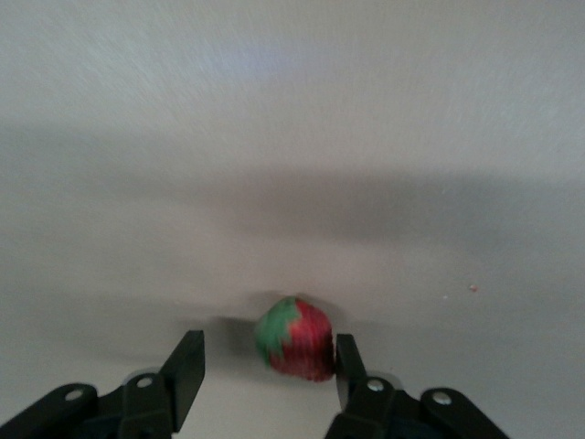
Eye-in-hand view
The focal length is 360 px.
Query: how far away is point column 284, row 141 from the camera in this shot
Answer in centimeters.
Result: 14.3
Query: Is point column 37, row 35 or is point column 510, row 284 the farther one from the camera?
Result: point column 510, row 284
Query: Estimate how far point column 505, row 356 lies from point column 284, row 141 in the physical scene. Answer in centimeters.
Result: 14.3
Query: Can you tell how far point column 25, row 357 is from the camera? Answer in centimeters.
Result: 17.0
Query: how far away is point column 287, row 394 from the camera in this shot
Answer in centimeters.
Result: 17.3
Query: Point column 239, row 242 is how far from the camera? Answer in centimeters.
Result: 15.4
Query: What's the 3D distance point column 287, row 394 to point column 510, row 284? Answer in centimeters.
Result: 11.6
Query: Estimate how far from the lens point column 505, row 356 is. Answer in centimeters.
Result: 16.6
